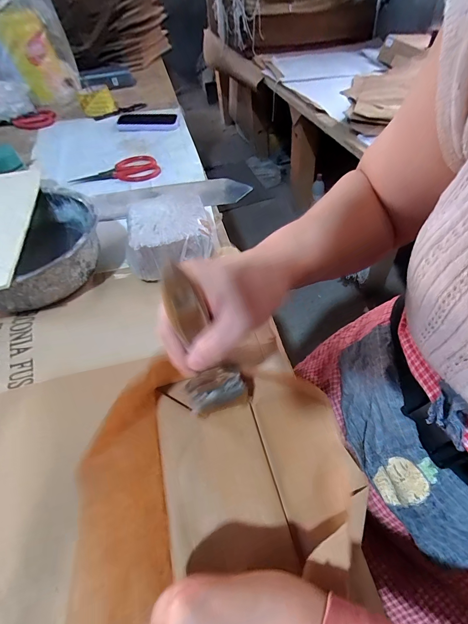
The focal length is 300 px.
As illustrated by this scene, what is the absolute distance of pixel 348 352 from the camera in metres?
0.339

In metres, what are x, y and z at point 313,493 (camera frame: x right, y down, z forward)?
(0.064, 0.146, 0.213)

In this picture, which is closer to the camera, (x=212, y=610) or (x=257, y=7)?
(x=212, y=610)

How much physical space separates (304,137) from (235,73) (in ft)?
2.760

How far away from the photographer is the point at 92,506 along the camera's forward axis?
0.196 m

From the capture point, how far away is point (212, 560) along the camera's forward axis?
0.214 meters

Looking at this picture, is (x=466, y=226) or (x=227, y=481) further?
(x=227, y=481)

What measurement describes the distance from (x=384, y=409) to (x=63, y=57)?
53.44 inches

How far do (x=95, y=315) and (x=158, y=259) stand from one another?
0.113 meters

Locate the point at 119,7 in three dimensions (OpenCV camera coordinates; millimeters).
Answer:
(-347, -946, 1138)

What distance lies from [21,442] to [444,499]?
1.309 ft

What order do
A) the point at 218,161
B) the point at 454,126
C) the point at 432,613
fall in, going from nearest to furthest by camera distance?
the point at 454,126 → the point at 432,613 → the point at 218,161

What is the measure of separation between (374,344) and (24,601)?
0.371m

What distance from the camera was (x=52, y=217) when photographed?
1.728ft

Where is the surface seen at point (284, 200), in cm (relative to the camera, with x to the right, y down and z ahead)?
(32.8, -65.6, 190.4)

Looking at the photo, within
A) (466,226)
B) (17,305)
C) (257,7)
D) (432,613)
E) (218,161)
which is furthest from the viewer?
(218,161)

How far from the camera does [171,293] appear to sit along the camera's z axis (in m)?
0.176

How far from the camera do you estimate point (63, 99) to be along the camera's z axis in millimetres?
1066

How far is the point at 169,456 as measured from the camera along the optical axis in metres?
0.268

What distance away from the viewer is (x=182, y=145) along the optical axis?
798 millimetres

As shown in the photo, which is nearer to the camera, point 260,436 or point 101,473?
point 101,473

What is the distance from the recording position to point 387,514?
0.264 m

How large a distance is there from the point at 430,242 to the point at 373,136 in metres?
1.053
